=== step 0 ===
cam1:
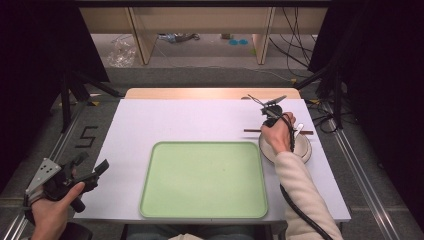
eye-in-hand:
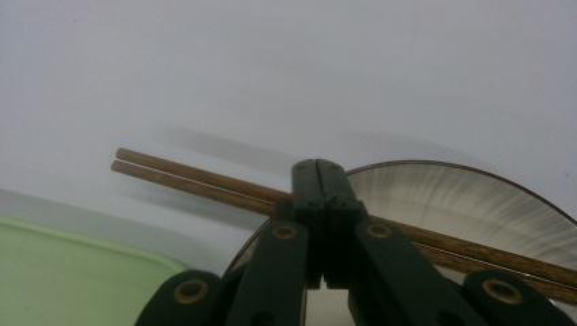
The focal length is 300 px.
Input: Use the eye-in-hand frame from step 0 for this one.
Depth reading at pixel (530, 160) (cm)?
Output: around 16.1 cm
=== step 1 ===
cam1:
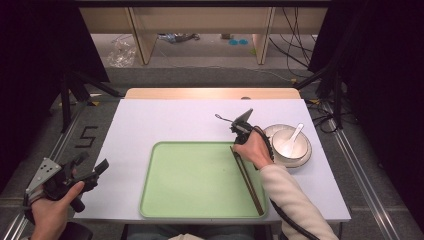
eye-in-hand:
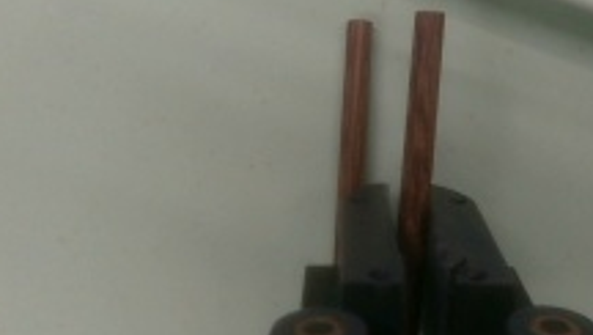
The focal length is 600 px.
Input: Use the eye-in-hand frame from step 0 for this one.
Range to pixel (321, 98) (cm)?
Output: around 16.5 cm
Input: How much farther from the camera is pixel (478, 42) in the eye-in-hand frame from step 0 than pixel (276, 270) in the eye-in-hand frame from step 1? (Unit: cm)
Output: 4.5 cm
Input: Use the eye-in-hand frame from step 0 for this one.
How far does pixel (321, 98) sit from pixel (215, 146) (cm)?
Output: around 6.4 cm
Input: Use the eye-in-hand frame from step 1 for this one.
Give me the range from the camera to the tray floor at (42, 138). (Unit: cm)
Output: around 13.5 cm
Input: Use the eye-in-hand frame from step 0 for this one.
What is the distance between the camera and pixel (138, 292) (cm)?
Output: around 14.3 cm
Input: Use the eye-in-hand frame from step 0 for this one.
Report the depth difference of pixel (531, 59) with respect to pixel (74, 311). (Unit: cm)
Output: around 2.9 cm
